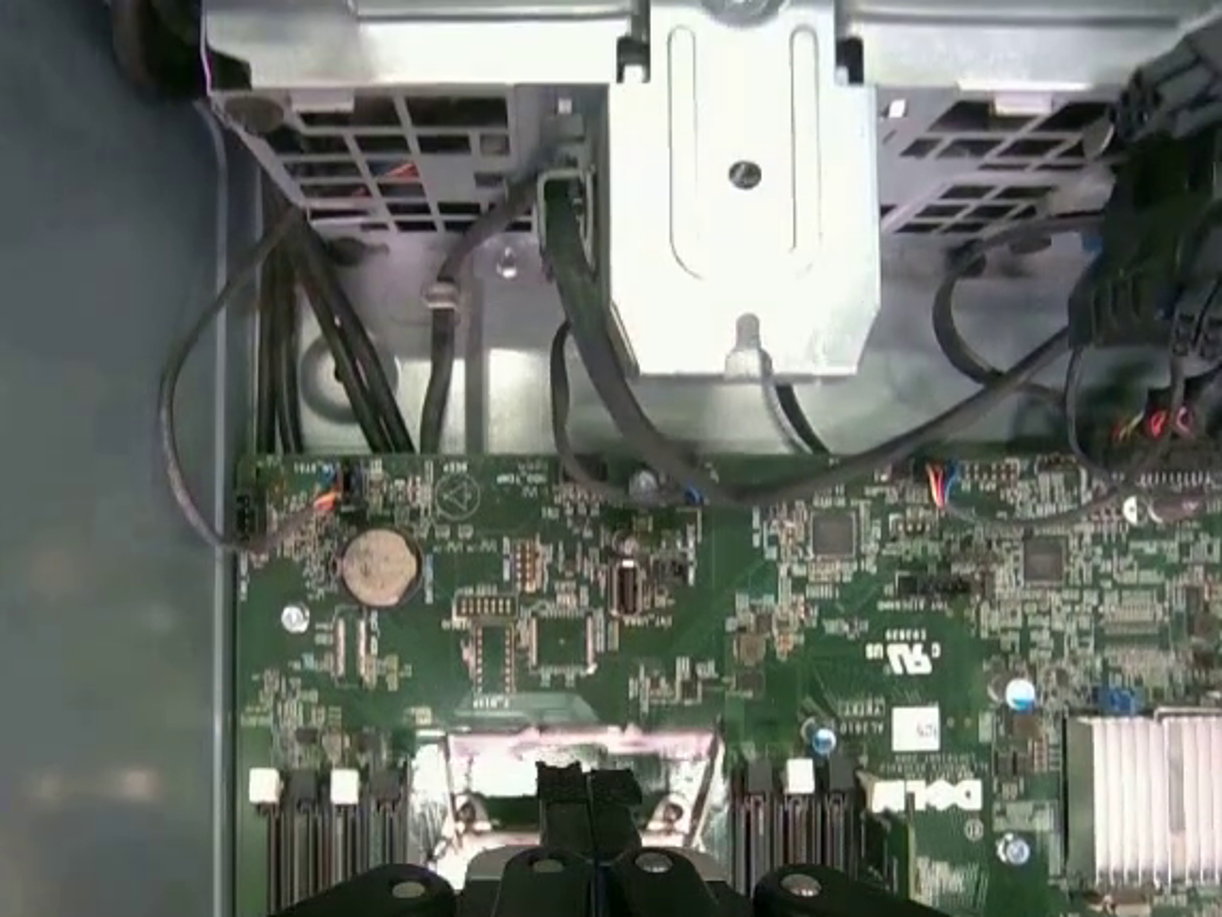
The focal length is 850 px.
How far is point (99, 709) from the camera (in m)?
0.16
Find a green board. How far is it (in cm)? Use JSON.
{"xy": [873, 640], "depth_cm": 23.1}
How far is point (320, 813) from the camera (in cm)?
22.5
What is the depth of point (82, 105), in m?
0.16
